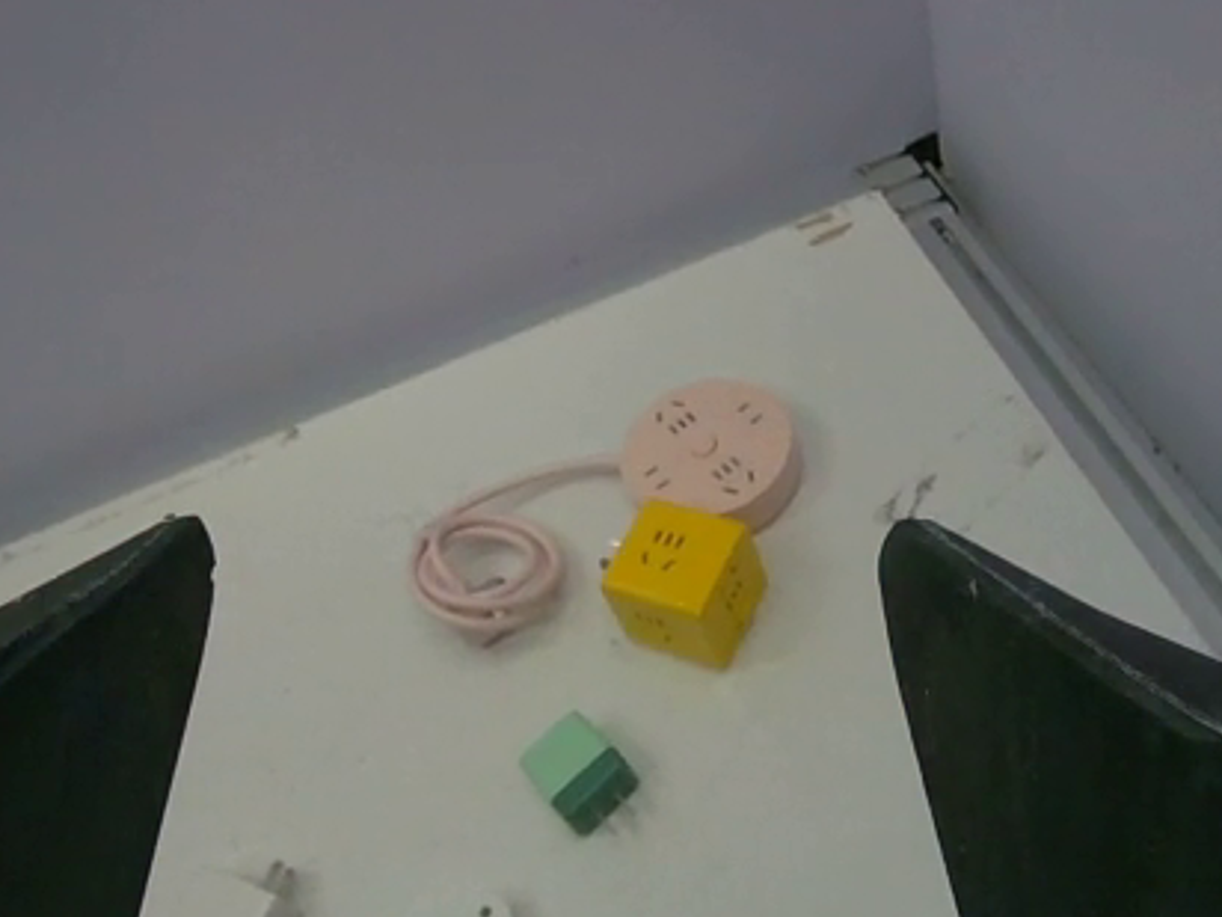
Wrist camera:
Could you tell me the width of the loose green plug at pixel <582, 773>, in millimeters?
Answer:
Something like 50 millimeters.
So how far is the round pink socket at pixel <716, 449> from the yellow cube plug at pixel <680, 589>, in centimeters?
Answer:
Roughly 11.4 centimeters.
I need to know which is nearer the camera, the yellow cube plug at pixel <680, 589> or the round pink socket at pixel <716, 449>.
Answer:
The yellow cube plug is closer.
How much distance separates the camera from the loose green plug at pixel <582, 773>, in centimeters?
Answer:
Estimated at 56.4 centimeters.
